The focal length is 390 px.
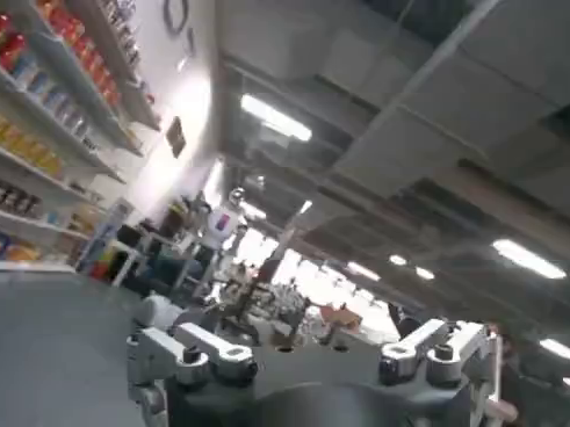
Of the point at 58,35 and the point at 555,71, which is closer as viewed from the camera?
the point at 58,35

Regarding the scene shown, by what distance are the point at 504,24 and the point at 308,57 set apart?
277.5 centimetres

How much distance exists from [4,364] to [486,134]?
3932 millimetres

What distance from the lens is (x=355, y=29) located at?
416.7 centimetres

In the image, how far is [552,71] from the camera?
104.61 inches

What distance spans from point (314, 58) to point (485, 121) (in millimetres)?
2348

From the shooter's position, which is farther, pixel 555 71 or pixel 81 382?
pixel 555 71

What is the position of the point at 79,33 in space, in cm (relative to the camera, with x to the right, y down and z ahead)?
(-110.8, -97.1, 208.6)

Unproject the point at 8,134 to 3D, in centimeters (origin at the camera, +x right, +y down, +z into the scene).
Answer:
(-140.9, -40.4, 196.5)

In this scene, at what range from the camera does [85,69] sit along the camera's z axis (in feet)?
7.430

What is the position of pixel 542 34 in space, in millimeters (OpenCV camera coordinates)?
(1662, -1153, 2455)

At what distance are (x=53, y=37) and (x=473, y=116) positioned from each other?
10.741 feet

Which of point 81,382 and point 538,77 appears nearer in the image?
point 81,382

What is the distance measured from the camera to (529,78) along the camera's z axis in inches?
110.33

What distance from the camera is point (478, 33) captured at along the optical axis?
2.690m

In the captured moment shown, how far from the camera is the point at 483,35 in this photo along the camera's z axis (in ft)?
8.814

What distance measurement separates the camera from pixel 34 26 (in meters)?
1.805

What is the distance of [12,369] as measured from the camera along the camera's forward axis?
1606 mm

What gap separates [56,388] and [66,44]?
166.6 cm

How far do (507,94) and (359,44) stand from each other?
1852 millimetres

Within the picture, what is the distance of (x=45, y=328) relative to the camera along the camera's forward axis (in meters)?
2.288
